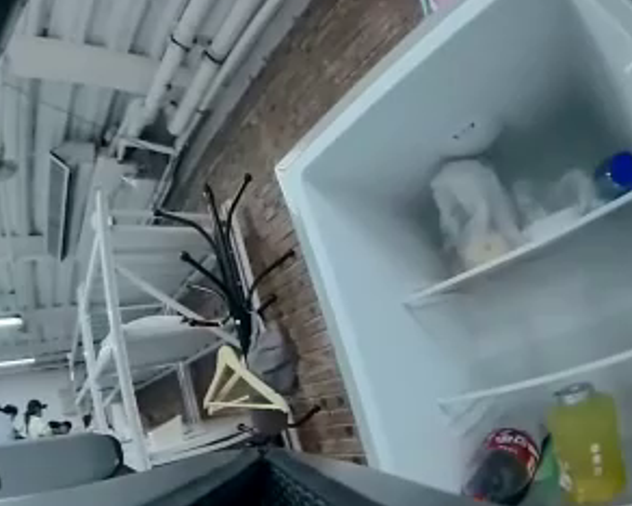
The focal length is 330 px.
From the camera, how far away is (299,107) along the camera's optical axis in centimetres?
131.6

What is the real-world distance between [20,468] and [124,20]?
1.917 metres

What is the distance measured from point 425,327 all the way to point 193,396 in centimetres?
195.4

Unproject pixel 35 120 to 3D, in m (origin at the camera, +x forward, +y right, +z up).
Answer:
(1.519, -1.668, 0.872)

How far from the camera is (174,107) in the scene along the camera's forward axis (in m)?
1.576

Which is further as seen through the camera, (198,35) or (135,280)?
(198,35)

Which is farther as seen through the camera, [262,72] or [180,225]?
[262,72]

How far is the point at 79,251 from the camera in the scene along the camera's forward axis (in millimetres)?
2451

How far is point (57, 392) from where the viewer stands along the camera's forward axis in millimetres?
2856

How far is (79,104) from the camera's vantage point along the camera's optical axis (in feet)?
5.233

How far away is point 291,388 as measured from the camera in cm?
70.1

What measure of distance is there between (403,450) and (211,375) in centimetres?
169.2

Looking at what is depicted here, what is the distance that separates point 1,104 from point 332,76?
172.3 centimetres

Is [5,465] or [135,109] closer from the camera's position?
[5,465]

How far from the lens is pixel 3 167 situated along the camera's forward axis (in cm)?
126.7

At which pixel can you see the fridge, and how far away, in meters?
[527, 72], 0.407 meters

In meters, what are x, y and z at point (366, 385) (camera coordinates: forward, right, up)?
(0.405, 0.069, -0.171)

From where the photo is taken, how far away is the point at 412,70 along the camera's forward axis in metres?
0.370
